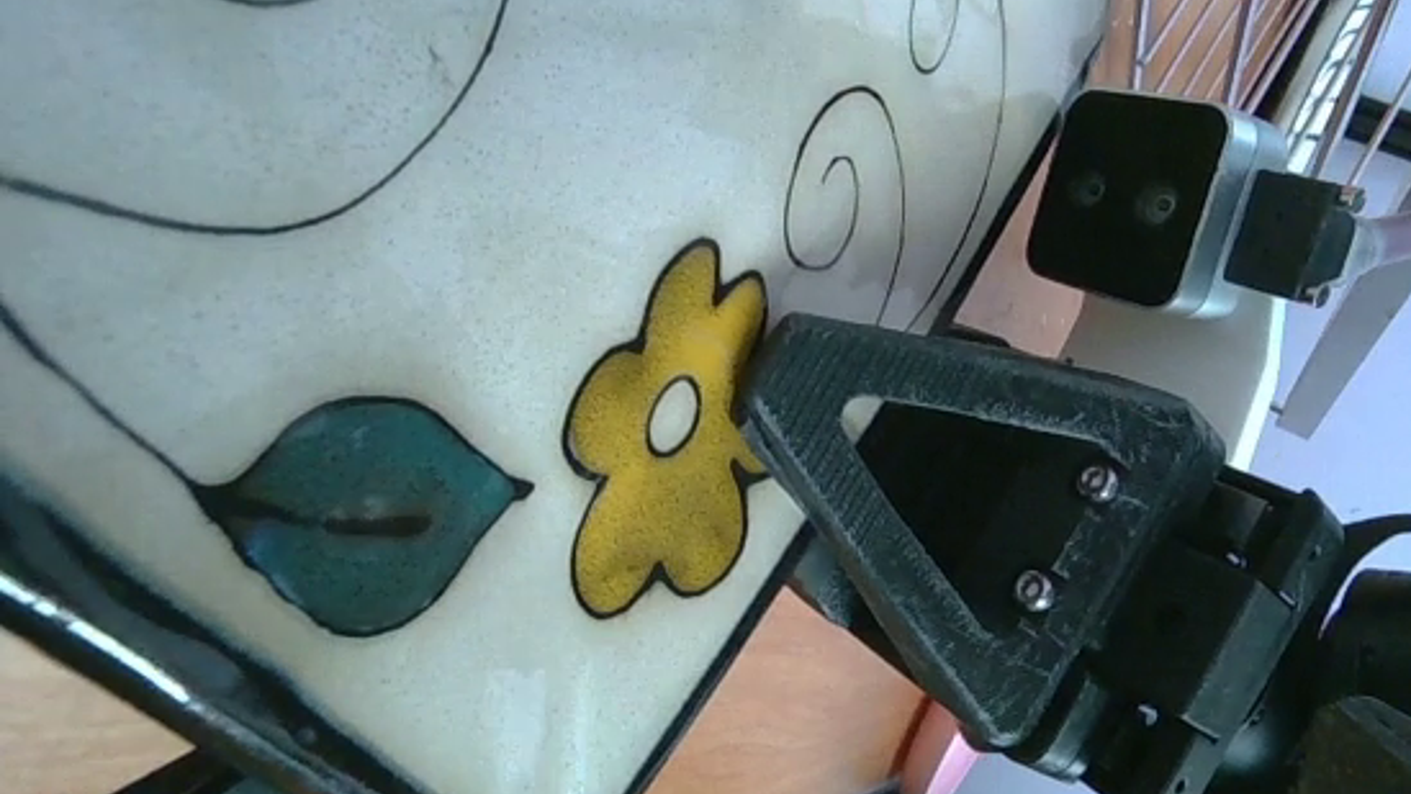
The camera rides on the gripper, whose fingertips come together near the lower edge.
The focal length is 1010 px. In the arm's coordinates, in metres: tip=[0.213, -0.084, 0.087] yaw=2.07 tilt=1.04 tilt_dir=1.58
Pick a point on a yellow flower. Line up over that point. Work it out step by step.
Yellow flower: at (654, 435)
Spot straight below the gripper: (489, 535)
Error right in the picture ≈ 0.027 m
Error up in the picture ≈ -0.010 m (measured parallel to the ground, though from here the point appears above the landing spot)
Picture right, in the arm's axes = (cos(yaw), sin(yaw)) = (cos(2.07), sin(2.07)) = (-0.479, 0.878)
Picture up, in the arm's axes = (-sin(yaw), cos(yaw)) = (-0.878, -0.479)
Move = error right × picture right + error up × picture up = 0.027 × (-0.479, 0.878) + (-0.010) × (-0.878, -0.479) = (-0.004, 0.028) m
Target = tip + move = (0.213, -0.084) + (-0.004, 0.028) = (0.209, -0.056) m
Length of the move = √((-0.004)² + 0.028²) = 0.028 m
Lined up before the move (within 0.02 m)? 0.028 ≥ 0.02, so no
